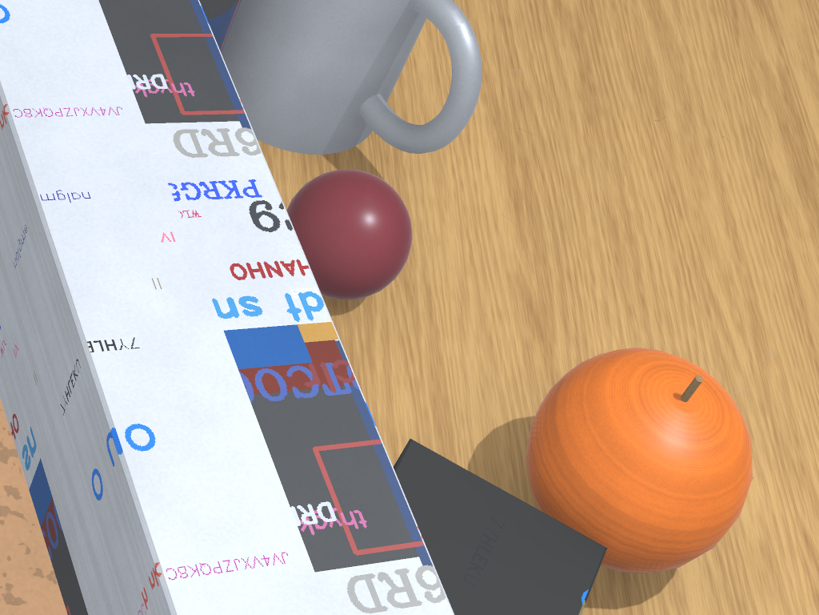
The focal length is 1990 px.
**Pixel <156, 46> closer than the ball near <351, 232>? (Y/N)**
Y.

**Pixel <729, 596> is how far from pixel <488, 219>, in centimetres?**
About 16.3 centimetres, straight-line.

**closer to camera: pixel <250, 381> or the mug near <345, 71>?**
Closer: pixel <250, 381>

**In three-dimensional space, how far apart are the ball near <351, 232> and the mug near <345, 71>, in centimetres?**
Around 7.0 centimetres.

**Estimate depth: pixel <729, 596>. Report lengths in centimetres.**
63.9 centimetres from the camera.

